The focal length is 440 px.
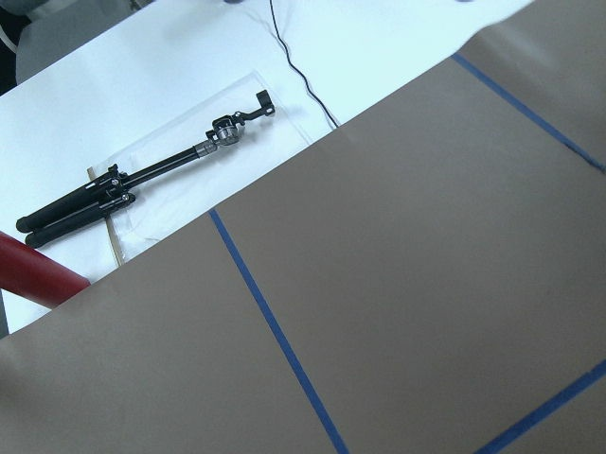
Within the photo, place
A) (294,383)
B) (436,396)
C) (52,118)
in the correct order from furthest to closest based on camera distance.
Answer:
(52,118) → (294,383) → (436,396)

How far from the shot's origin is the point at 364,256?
517 mm

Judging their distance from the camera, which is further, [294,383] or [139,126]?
[139,126]

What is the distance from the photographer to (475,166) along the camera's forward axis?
53.5 centimetres

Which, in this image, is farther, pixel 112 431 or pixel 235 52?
pixel 235 52

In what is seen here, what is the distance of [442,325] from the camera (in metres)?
0.461

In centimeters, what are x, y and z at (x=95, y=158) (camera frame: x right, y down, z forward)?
(-39.9, -13.7, 84.4)

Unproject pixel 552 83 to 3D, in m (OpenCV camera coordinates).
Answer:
(0.318, -0.187, 0.561)

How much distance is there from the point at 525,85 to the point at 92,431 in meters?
0.677

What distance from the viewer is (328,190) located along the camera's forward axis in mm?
570

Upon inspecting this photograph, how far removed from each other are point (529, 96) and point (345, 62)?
354 mm

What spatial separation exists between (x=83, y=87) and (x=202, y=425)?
796 millimetres

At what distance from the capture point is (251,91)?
2.721ft

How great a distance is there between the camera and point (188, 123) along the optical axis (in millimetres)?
829

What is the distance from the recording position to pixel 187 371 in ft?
1.657

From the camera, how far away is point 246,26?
91.7 centimetres

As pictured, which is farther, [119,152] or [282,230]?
[119,152]

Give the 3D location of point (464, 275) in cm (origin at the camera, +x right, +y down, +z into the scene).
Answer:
(17.5, 5.0, 47.9)

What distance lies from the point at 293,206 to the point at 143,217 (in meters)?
0.317

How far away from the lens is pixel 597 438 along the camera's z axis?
387mm

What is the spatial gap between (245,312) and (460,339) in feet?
0.787

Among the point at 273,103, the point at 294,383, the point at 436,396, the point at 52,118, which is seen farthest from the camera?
the point at 52,118

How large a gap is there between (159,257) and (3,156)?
22.59 inches
